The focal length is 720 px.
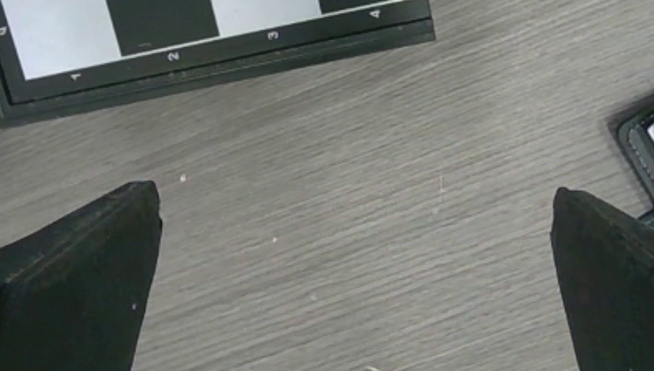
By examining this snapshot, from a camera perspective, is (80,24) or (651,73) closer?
(80,24)

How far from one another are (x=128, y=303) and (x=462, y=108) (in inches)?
7.06

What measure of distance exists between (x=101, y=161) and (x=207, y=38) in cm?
8.9

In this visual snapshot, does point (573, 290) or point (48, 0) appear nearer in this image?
point (573, 290)

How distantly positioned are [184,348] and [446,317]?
116mm

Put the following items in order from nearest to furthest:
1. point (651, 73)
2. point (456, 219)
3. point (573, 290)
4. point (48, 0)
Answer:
point (573, 290)
point (48, 0)
point (651, 73)
point (456, 219)

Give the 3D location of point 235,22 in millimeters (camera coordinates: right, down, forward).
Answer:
(-31, -56, 241)

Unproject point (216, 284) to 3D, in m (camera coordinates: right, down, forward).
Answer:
(-0.047, 0.041, 0.316)

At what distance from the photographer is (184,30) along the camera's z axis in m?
0.244

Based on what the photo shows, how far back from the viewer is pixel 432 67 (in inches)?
10.90

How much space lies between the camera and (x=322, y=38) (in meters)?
0.240

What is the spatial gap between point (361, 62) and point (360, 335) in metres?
0.119

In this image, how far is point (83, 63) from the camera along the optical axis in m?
0.251

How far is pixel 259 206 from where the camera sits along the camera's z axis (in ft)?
0.993

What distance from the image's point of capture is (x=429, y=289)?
0.307 metres

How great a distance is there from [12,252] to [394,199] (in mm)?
202

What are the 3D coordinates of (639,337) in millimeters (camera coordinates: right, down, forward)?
(45, 22, 103)

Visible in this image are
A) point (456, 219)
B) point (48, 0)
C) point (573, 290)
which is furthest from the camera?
point (456, 219)

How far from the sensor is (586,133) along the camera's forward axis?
27.9 cm

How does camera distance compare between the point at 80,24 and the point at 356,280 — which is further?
the point at 356,280

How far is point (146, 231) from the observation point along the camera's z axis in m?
0.146

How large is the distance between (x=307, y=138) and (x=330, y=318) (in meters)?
0.081

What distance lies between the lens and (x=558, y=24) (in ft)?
0.875
